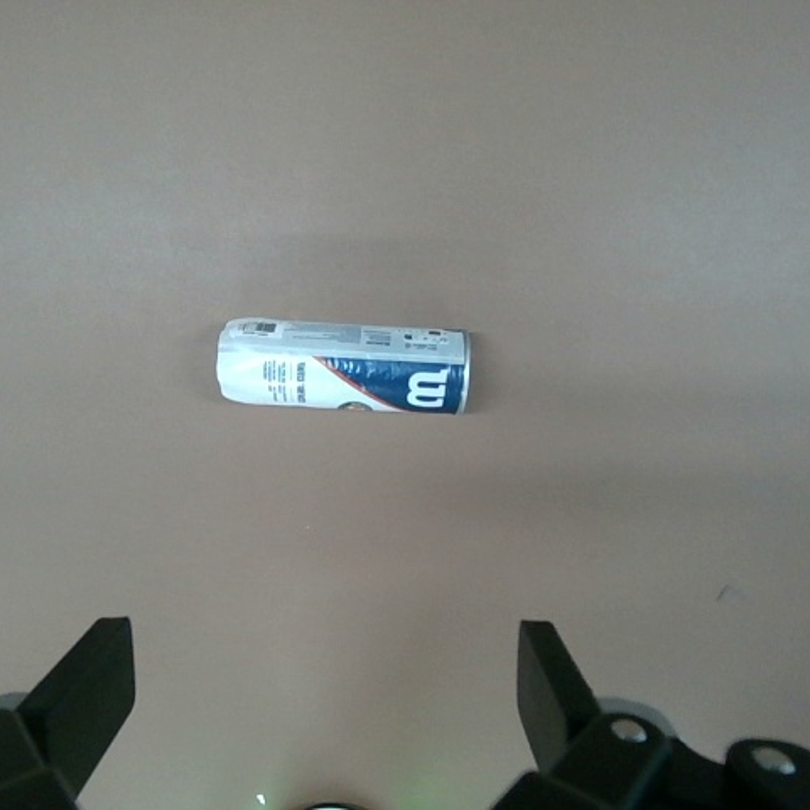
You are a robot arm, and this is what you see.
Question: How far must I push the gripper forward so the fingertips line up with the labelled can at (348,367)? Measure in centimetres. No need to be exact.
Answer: 39

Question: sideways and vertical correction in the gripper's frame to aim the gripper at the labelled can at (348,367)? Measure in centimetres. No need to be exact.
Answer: left by 1 and up by 7

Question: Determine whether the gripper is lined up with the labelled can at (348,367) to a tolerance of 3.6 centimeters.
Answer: nope

